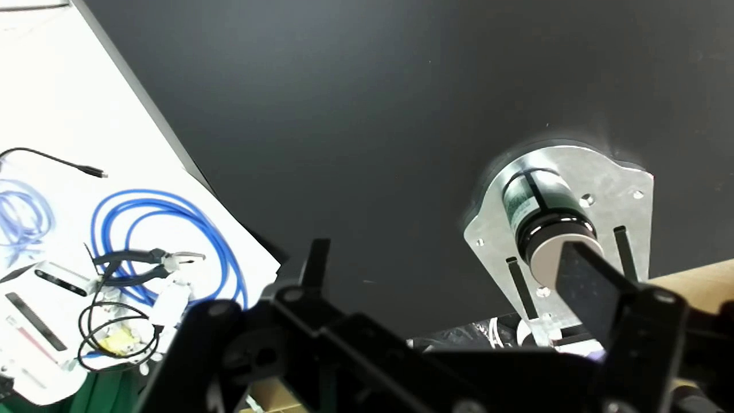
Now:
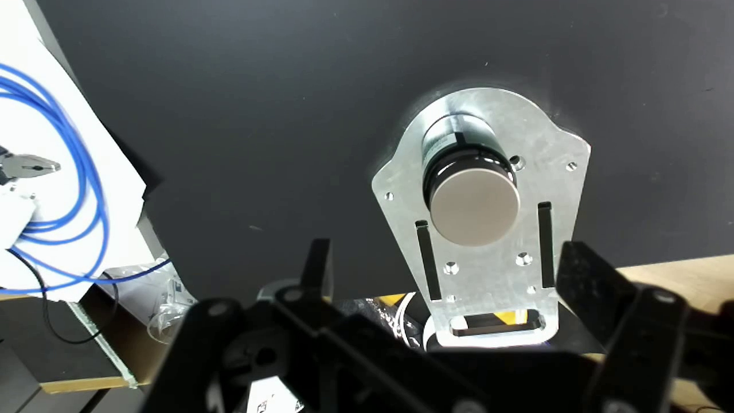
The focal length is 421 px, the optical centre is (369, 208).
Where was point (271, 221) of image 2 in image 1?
[380, 274]
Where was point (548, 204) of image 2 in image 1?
[622, 227]
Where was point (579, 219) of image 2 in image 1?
[653, 235]
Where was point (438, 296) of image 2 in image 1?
[535, 315]
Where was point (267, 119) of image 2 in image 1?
[368, 197]
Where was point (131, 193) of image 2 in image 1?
[264, 268]
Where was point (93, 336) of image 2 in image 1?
hidden
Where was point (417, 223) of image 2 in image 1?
[508, 260]
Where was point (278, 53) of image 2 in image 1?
[371, 147]
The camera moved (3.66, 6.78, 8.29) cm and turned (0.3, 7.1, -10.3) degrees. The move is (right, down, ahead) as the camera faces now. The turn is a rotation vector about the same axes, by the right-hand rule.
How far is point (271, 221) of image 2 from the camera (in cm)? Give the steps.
Same point in image 1: (380, 274)
Lens distortion: small
With the camera's turn undone = (380, 274) rotated by (-0.3, -7.1, 10.3) degrees = (316, 273)
Parallax in y = 273 - 221 = 52 px
Pixels from centre = 273 - 208 = 65 px
Depth = (focal length × move down - pixels from centre × move ahead) / parallax = (421 × 6.78 - 65 × 8.29) / 52 = (2854.38 - 538.85) / 52 = 2315.53 / 52 = 44.5 cm
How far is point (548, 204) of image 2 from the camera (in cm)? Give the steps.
Same point in image 1: (622, 227)
Lens distortion: small
With the camera's turn undone = (622, 227) rotated by (-0.3, -7.1, 10.3) degrees = (549, 266)
Parallax in y = 266 - 204 = 62 px
Pixels from centre = 266 - 208 = 58 px
Depth = (focal length × move down - pixels from centre × move ahead) / parallax = (421 × 6.78 - 58 × 8.29) / 62 = (2854.38 - 480.82) / 62 = 2373.56 / 62 = 38.3 cm
